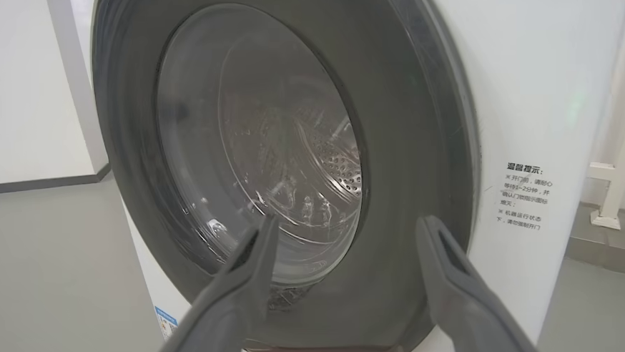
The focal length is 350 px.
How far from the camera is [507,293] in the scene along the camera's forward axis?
0.258 meters

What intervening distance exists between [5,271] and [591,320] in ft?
4.849

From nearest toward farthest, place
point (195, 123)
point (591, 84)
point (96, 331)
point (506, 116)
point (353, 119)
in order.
point (591, 84)
point (506, 116)
point (353, 119)
point (195, 123)
point (96, 331)

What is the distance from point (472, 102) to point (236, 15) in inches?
8.99

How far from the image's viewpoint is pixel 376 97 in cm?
23.7

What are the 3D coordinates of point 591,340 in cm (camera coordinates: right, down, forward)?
(56.5, 33.6, 65.8)

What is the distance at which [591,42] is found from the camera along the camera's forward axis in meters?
0.181

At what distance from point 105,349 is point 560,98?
872 mm

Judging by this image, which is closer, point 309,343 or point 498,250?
point 498,250

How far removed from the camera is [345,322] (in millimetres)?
330

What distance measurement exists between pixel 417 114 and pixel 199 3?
23.6cm

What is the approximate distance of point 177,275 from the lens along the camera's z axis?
48.1 cm

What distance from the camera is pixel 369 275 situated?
0.299m

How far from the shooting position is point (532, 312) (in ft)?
0.825

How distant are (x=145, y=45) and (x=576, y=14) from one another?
39.0 centimetres

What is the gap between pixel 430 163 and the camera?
8.75 inches

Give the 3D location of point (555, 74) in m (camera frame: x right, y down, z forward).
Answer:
(0.146, -0.061, 0.196)

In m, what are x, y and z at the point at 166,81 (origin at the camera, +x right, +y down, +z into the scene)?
(-0.169, -0.110, 0.413)

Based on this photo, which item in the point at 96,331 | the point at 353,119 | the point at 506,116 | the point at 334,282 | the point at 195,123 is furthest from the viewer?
the point at 96,331

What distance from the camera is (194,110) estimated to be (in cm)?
43.7

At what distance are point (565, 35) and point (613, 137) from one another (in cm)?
91.3

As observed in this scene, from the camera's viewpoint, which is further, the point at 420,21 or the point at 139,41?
the point at 139,41

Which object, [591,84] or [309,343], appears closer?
[591,84]
